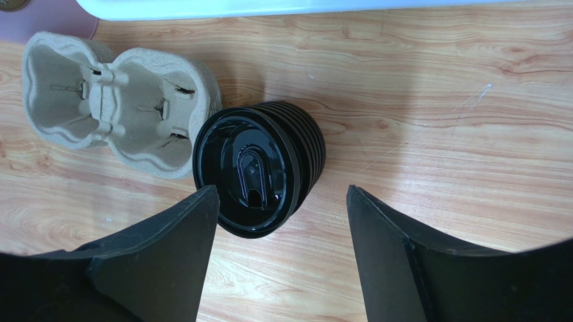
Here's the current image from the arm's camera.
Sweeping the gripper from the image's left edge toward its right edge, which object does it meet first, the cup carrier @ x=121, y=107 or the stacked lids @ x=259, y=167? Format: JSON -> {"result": "the cup carrier"}
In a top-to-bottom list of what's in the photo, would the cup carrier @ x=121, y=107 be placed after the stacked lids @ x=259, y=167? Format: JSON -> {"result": "no"}
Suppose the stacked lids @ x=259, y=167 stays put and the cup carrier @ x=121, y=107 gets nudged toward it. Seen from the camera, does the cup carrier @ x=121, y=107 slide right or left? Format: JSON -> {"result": "right"}
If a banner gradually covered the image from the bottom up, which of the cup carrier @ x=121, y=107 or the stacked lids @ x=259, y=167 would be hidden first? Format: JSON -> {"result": "the stacked lids"}
